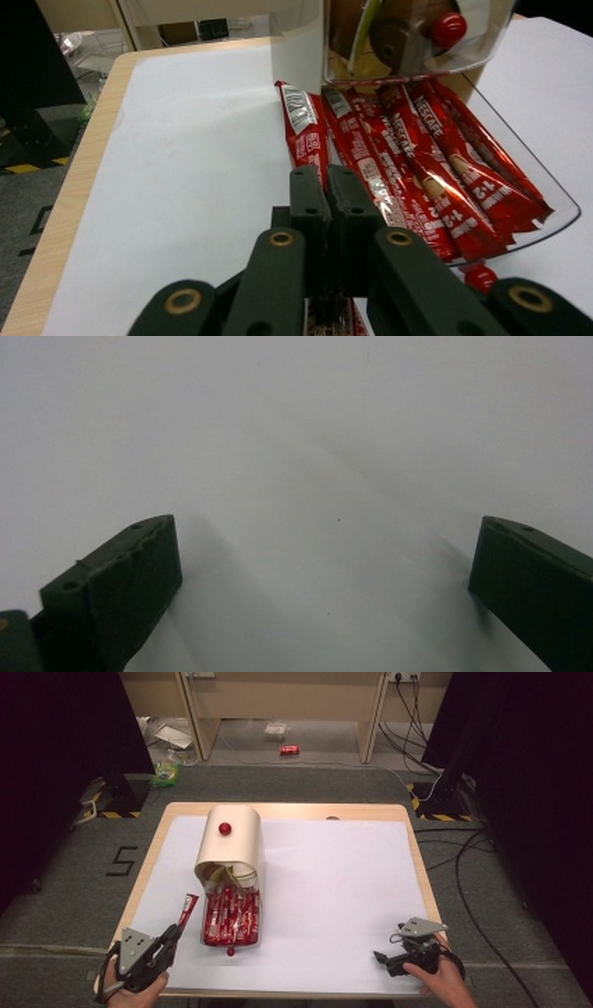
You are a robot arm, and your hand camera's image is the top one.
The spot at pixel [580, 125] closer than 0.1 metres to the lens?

no

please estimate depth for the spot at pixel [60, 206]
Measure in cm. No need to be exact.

Roughly 28 centimetres.

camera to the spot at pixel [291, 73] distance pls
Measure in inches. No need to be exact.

I'd estimate 10 inches.

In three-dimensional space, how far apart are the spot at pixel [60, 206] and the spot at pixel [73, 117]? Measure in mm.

roughly 1478 millimetres

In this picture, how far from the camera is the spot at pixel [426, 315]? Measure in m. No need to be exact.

It's roughly 0.05 metres from the lens.

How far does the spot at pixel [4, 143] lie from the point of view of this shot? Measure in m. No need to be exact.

Its depth is about 1.30 metres.

